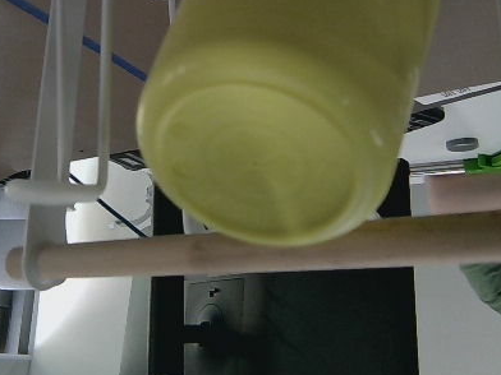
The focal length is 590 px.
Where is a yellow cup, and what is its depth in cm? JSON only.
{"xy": [294, 55], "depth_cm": 10.3}
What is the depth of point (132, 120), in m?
0.560
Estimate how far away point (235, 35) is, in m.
0.107
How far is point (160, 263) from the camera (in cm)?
19.7
